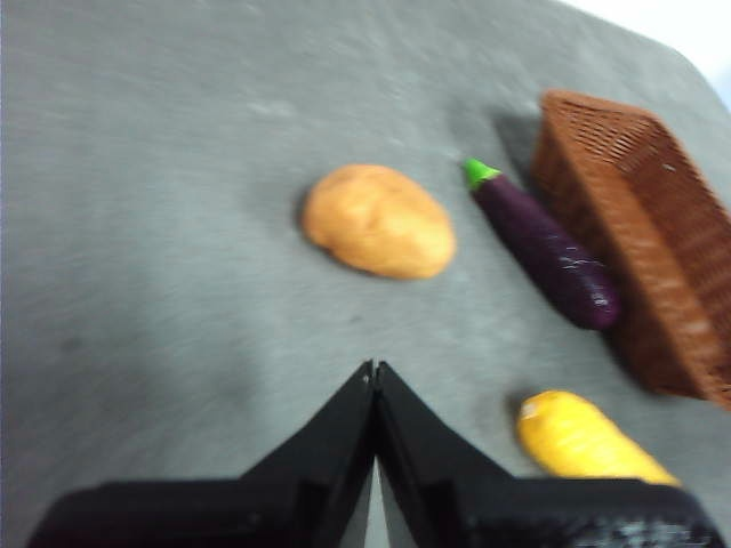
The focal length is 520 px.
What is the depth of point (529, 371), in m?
0.354
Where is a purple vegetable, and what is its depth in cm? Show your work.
Position in the image: (549, 249)
Edges: (462, 170), (613, 321)
Apparent size = √((613 - 462)² + (321 - 170)²) = 214 px
Actual size ≈ 16.9 cm
Distance = focal length × actual size / apparent size = 520 × 16.9 / 214 = 41.1 cm
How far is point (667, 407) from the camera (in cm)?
40.2
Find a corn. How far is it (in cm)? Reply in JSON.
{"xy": [581, 436], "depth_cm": 29.6}
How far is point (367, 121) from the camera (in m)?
0.415
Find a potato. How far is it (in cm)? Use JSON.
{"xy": [380, 220], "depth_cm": 28.7}
